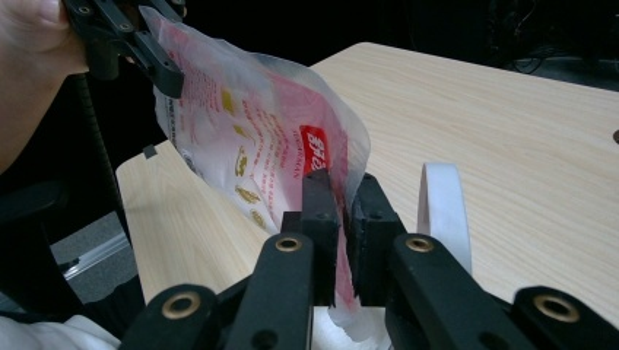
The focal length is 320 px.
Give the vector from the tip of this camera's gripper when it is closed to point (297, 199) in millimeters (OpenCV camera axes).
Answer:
(-14, 5, 38)

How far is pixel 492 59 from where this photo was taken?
1570 mm

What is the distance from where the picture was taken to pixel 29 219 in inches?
16.64

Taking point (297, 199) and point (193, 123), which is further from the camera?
point (193, 123)

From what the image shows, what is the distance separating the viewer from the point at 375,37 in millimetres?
1576

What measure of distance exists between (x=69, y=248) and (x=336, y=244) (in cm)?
169.7

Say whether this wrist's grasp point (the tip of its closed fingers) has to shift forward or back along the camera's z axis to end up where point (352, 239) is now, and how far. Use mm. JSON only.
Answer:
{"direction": "back", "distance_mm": 28}

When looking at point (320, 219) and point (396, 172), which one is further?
point (396, 172)

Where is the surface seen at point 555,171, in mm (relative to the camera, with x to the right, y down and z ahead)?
(260, -4, 332)

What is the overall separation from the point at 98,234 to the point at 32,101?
4.341 feet

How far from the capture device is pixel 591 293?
238mm

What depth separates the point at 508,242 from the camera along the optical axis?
0.935 feet

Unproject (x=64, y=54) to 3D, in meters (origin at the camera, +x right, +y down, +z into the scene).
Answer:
(-0.208, -0.103, 0.269)

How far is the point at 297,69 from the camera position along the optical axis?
115 mm

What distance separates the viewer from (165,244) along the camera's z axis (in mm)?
393

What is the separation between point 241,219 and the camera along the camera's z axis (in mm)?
392

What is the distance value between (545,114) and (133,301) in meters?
0.593

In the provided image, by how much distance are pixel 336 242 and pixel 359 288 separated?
0.014m

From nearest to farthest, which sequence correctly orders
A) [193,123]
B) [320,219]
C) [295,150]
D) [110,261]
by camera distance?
[320,219] < [295,150] < [193,123] < [110,261]

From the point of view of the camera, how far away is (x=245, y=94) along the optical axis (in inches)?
6.03

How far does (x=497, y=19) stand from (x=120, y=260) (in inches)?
79.20

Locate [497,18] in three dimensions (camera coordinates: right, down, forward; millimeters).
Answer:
(908, -757, 1520)

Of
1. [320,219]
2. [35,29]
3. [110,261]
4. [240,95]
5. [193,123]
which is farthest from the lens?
[110,261]

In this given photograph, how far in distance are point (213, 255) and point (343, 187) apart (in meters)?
0.300

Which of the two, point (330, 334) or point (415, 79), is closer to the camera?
point (330, 334)

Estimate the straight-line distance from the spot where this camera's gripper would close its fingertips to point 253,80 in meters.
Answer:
0.068

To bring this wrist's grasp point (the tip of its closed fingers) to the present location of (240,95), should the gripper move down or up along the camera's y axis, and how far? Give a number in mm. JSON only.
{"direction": "up", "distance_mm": 46}
